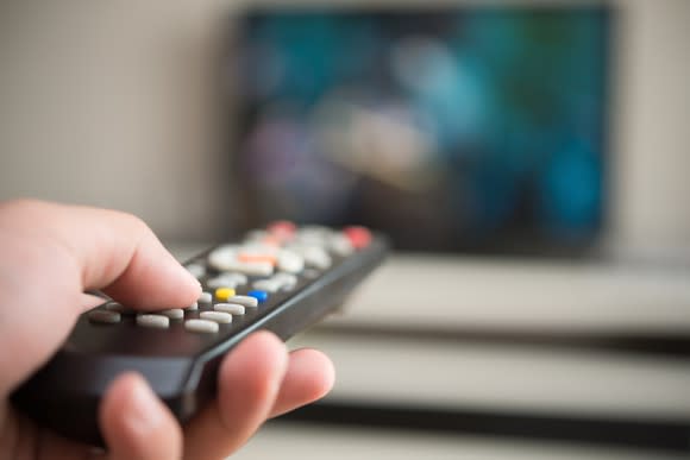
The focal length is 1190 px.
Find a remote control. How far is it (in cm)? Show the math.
Location: (202, 328)
Opposite edges: (24, 410), (381, 235)
Apparent size = sqrt((381 - 24)^2 + (410 - 235)^2) = 398 px
True size: about 10.5 cm
Distance = focal length * true size / apparent size = 1190 * 10.5 / 398 = 31.4 cm
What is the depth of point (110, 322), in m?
0.313
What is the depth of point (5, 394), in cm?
28.4
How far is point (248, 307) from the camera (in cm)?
33.3
